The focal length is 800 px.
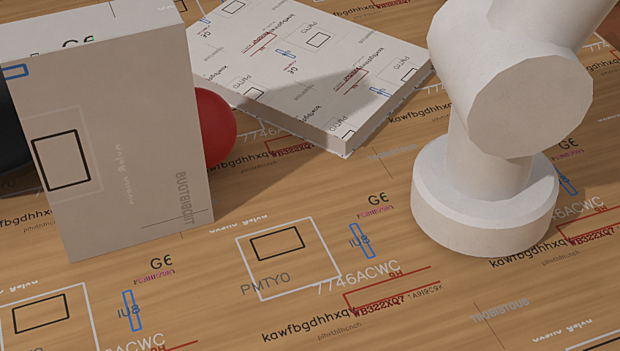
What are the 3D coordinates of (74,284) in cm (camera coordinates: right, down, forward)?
(-14.8, 6.9, 50.7)

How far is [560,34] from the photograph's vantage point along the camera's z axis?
42.2cm

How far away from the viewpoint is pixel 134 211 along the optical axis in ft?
1.672

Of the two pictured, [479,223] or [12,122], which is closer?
[479,223]

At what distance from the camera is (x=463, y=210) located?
499 millimetres

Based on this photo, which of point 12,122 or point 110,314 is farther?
point 12,122

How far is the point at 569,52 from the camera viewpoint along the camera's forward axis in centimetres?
42.6

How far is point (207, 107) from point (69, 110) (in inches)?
4.83

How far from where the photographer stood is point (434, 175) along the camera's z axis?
0.522 meters

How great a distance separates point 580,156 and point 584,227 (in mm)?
70

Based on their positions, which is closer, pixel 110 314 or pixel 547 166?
pixel 110 314

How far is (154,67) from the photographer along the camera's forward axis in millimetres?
445

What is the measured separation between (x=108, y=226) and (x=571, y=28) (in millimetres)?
300

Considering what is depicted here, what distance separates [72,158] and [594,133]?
0.377 metres

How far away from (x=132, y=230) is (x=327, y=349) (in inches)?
5.93

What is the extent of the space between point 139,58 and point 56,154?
0.251 ft

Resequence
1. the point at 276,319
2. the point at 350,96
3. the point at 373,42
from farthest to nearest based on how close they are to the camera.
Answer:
the point at 373,42 → the point at 350,96 → the point at 276,319

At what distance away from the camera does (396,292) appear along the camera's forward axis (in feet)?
1.633

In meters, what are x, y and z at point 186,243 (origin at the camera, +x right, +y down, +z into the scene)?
(-0.082, 0.045, 0.530)

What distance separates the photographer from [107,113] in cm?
45.3

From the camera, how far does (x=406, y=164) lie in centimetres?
58.1

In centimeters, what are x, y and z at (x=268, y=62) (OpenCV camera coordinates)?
(-3.3, -9.1, 64.3)

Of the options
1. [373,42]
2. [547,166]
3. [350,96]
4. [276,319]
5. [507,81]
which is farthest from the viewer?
[373,42]
